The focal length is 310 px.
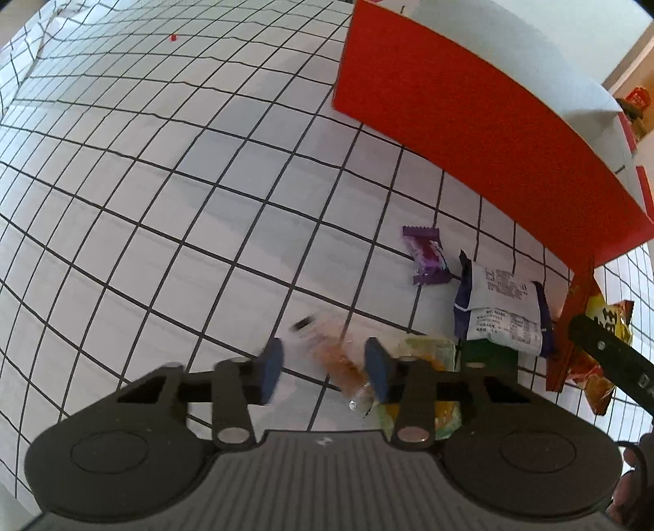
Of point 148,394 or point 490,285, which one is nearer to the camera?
point 148,394

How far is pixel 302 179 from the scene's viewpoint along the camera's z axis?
203mm

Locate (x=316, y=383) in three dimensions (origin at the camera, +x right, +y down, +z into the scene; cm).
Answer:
(-0.4, 6.2, 16.2)

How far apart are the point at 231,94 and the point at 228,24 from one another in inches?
6.20

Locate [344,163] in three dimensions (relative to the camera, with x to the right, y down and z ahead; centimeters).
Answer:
(1.5, -7.8, 21.2)

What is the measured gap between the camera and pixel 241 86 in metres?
0.228

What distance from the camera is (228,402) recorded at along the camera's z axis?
0.072 m

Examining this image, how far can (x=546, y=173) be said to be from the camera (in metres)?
0.161

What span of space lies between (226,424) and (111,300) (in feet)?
0.483

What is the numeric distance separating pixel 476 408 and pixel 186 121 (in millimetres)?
260

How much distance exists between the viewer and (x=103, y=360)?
0.146m

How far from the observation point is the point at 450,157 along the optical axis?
0.210 meters

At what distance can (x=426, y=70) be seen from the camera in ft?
0.500

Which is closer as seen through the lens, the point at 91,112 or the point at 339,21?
the point at 91,112

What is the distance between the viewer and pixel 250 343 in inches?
6.47

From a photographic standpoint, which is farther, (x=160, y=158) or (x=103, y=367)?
(x=160, y=158)

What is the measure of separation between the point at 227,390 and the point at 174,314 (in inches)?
4.14

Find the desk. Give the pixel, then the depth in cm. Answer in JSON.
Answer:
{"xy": [172, 172], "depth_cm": 19.2}
